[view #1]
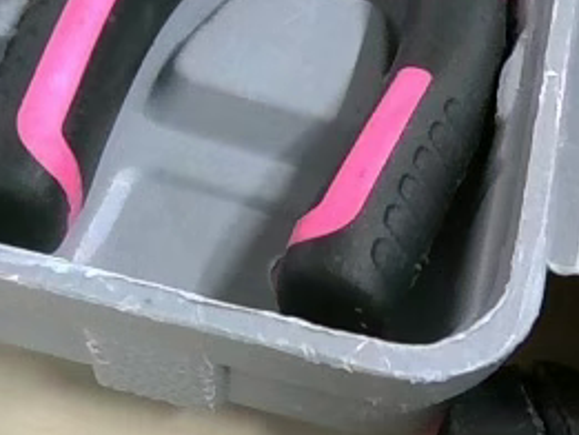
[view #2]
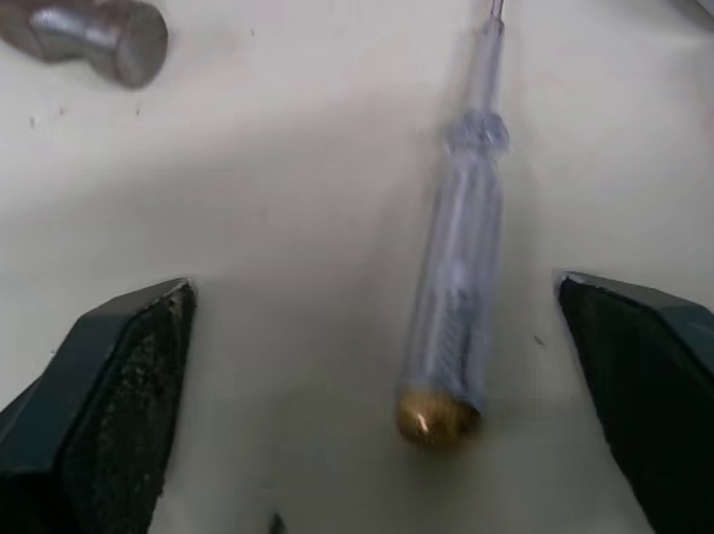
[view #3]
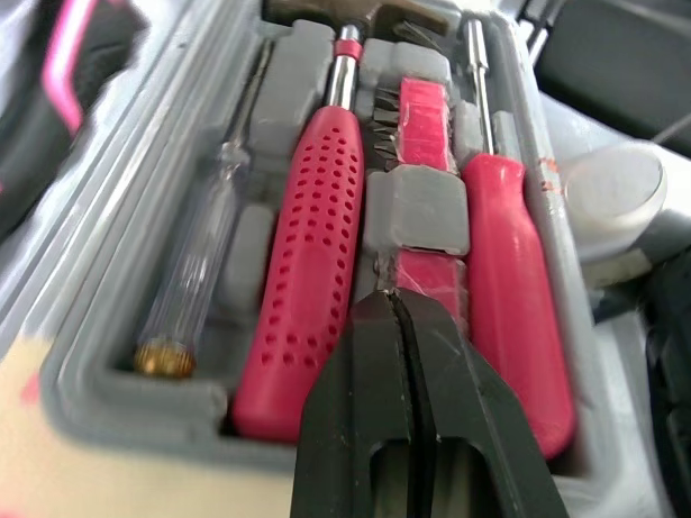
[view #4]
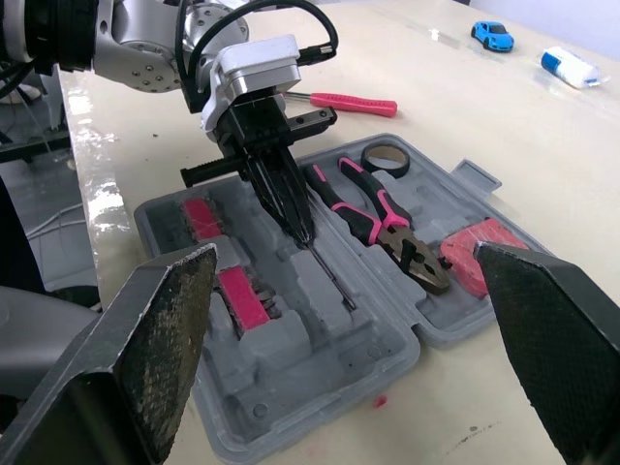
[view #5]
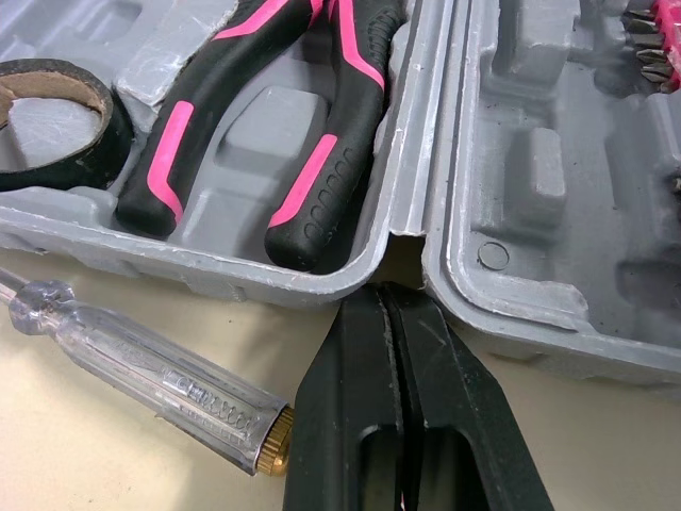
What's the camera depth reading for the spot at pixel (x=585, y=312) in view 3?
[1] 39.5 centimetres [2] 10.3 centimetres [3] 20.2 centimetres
2
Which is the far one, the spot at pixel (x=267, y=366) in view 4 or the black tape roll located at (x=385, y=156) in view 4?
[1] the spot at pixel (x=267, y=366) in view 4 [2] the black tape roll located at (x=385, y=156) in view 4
2
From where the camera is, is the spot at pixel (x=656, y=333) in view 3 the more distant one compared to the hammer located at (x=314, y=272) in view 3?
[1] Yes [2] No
1
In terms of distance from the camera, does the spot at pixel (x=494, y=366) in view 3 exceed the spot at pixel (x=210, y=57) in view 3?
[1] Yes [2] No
2
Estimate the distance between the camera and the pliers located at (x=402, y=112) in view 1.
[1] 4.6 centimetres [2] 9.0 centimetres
2
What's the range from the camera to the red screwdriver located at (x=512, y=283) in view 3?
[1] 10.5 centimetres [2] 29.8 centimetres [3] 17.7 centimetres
1
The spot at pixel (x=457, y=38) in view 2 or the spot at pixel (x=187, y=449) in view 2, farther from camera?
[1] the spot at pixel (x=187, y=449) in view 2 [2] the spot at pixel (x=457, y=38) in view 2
2
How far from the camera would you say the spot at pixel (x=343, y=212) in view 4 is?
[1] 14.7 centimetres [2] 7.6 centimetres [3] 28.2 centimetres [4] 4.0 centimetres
3
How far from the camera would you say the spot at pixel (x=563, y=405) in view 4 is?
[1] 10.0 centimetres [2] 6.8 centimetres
2
